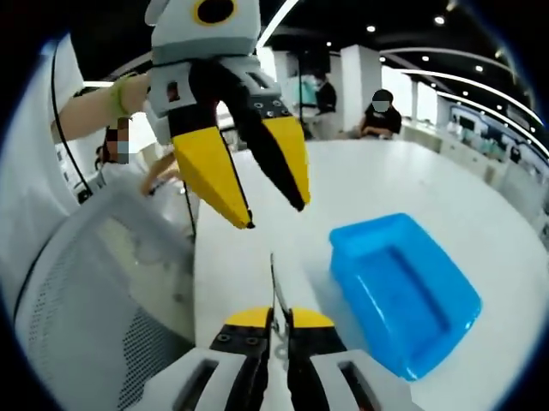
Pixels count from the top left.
### between pixel (208, 128) and pixel (339, 78) which is further from camera
Pixel (339, 78).

### distance from camera to pixel (219, 222)? No need to be exact.
31 cm.

### What distance is pixel (397, 191) from the camera at? No need to be exact.
35 cm.

### Pixel (330, 102): how much farther than pixel (250, 371)? No need to be exact.
177 cm.

